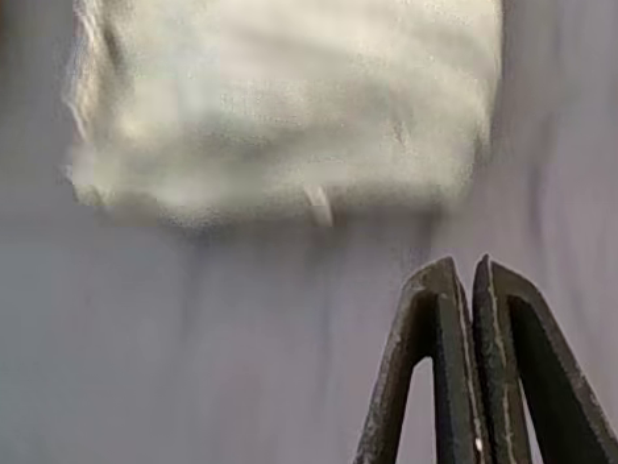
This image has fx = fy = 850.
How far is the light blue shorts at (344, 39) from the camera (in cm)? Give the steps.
Physical size ≈ 25.6 cm
Opposite edges: (76, 15), (501, 53)
Size in the image = sqrt((501 - 76)^2 + (53 - 15)^2) = 427 px
Distance from the camera = focal length * physical size / size in the image = 850 * 25.6 / 427 = 51.0 cm
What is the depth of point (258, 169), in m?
0.479
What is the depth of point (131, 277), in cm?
51.3
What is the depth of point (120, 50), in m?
0.516
